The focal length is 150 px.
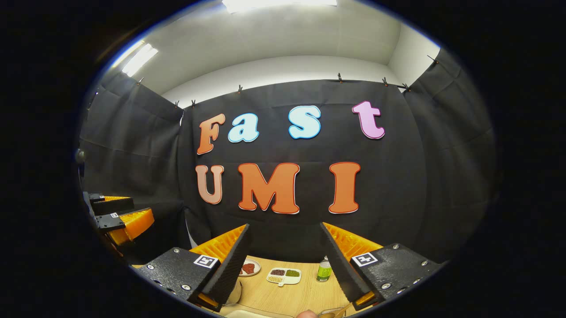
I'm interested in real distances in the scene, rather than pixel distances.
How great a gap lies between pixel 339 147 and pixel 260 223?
66.4cm

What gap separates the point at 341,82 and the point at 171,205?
1637 millimetres

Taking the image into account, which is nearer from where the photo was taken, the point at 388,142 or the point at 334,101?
the point at 388,142

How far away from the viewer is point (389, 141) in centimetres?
66.2

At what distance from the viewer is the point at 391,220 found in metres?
0.564

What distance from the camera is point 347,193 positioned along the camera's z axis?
0.668 metres

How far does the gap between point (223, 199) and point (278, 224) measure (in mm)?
391

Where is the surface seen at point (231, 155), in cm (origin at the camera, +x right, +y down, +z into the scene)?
(-33.8, -4.8, 85.9)

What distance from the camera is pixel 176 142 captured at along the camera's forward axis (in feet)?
3.219

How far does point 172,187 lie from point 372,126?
59.28 inches

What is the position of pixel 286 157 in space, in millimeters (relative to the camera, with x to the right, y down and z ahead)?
(15, -31, 779)

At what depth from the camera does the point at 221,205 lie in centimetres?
82.5

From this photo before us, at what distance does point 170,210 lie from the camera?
2.406 feet

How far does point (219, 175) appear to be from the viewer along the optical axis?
33.64 inches

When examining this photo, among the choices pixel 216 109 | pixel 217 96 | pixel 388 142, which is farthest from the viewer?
pixel 217 96

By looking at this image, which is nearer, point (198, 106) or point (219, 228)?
point (219, 228)

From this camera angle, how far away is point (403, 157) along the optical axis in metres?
0.620

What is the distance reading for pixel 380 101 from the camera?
72.3 centimetres

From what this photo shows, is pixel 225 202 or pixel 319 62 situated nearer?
pixel 225 202

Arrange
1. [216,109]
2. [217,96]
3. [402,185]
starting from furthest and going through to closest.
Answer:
[217,96] → [216,109] → [402,185]

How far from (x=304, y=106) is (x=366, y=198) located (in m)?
0.718

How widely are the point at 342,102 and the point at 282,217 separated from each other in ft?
2.846

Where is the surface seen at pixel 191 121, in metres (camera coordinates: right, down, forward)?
(-0.820, -0.409, 1.008)
